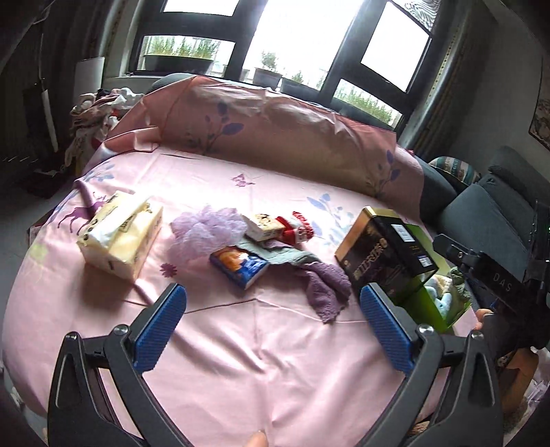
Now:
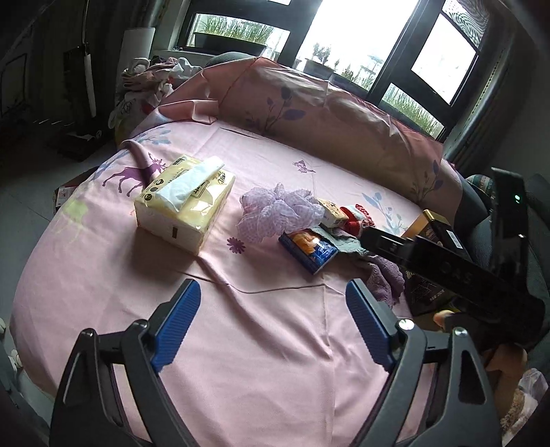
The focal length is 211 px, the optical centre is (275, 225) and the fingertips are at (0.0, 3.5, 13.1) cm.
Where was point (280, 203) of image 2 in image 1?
[198, 226]
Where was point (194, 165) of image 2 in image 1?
[123, 201]
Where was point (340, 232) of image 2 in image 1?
[273, 243]
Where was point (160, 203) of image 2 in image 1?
[94, 242]
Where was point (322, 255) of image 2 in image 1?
[249, 270]
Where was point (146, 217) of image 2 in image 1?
[88, 254]
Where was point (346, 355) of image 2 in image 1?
[282, 367]
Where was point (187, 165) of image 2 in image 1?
[118, 201]
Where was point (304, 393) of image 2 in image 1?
[239, 405]
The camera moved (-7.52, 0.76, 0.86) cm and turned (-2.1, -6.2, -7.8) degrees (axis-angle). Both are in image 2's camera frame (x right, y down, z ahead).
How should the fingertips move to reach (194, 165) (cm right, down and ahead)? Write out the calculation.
Match in image 1: (123, 201)
Lens distortion: too large to triangulate
Depth ≈ 25.5 cm
Right of the camera ≈ -10.7 cm
Down from the camera ≈ -7.8 cm
From the fingertips = (right, down, depth) − fingertips = (-10.7, -7.8, 25.5) − (0.0, 3.5, 13.1) = (-10.7, -11.3, 12.4) cm
Would closing now pinch that exact spot? no
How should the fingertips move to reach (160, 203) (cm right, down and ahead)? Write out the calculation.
Match in image 1: (94, 242)
Lens distortion: too large to triangulate
Depth ≈ 19.7 cm
Right of the camera ≈ -12.1 cm
Down from the camera ≈ -2.3 cm
From the fingertips = (right, down, depth) − fingertips = (-12.1, -2.3, 19.7) − (0.0, 3.5, 13.1) = (-12.1, -5.8, 6.6) cm
Would closing now pinch that exact spot? no
